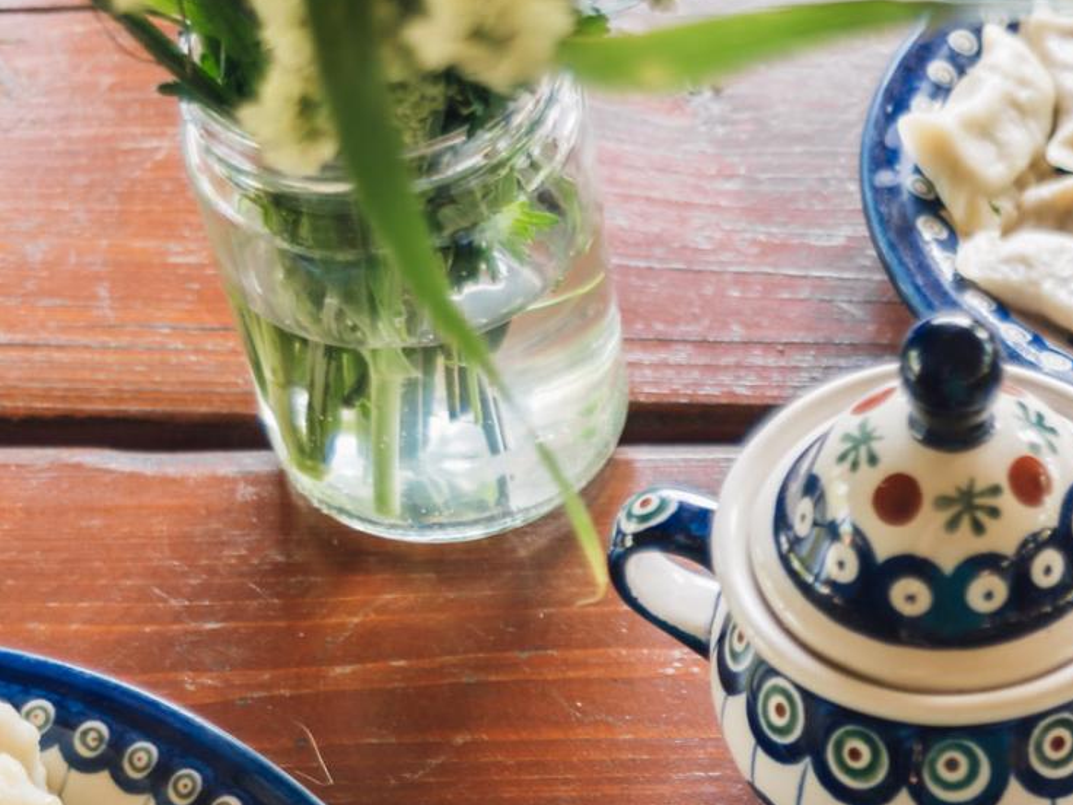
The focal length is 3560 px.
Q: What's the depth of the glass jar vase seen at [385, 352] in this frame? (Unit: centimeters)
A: 79.2 cm
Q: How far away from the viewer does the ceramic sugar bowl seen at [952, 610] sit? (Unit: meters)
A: 0.739 m
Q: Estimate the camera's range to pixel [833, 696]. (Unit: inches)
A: 29.4 in
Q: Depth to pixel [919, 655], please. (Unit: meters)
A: 0.743 m
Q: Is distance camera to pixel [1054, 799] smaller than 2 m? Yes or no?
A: Yes
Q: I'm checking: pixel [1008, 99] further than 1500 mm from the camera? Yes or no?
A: No
